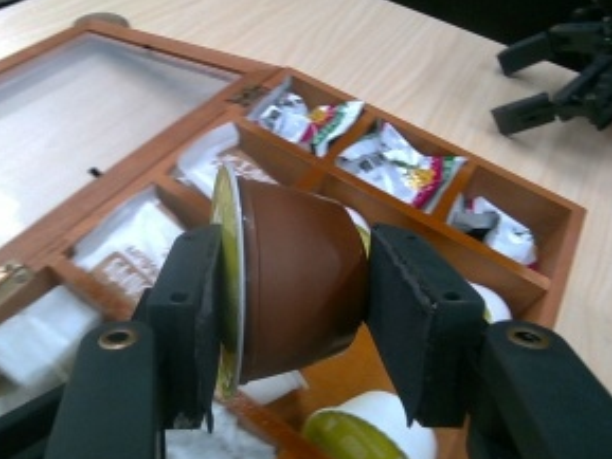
[INFO] closer one (the yellow-green foil lid at x=229, y=280, the white sachets at x=130, y=250): The yellow-green foil lid
[INFO] the point at x=502, y=347 or the point at x=289, y=17 in front: The point at x=502, y=347
[INFO] straight-line distance the yellow-green foil lid at x=229, y=280 to the point at x=608, y=11: 38.5 centimetres
[INFO] depth reading for the point at x=126, y=17: 40.9 centimetres
